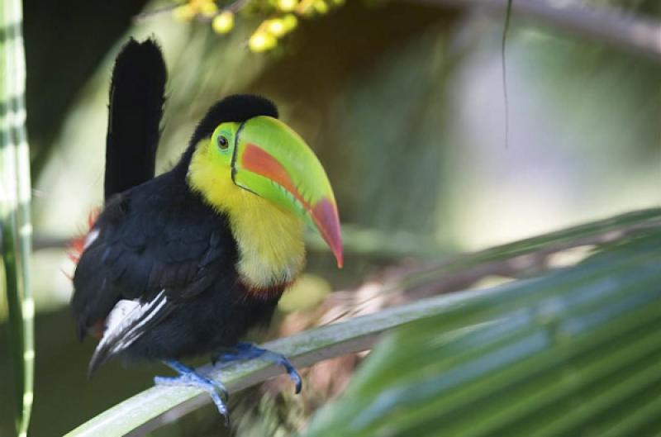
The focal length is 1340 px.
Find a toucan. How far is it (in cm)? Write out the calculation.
Location: (194, 227)
Edges: (168, 382), (217, 102)
Apparent span = sqrt((217 - 168)^2 + (382 - 102)^2) = 284 px
Physical span ≈ 20.5 cm
Distance from the camera = focal length * physical span / apparent span = 1340 * 20.5 / 284 = 96.7 cm
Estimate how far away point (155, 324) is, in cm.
96.7
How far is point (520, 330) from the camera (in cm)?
62.2
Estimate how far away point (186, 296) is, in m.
0.967
